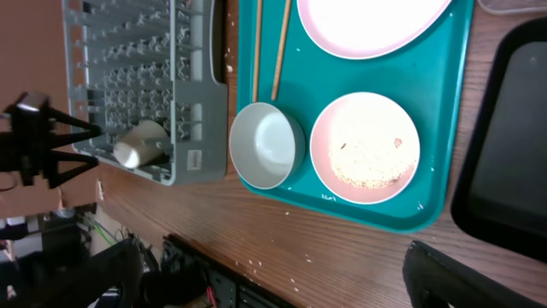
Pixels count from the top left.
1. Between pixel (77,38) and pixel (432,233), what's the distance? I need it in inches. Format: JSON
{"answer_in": 34.5}
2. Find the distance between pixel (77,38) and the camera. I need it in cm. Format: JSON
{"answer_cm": 70.7}
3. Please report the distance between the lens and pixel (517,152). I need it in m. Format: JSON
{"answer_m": 0.252}
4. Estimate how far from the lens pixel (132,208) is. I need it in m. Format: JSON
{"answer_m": 0.764}
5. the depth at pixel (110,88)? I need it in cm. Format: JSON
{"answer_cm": 72.1}
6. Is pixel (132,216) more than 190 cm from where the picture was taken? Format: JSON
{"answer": false}
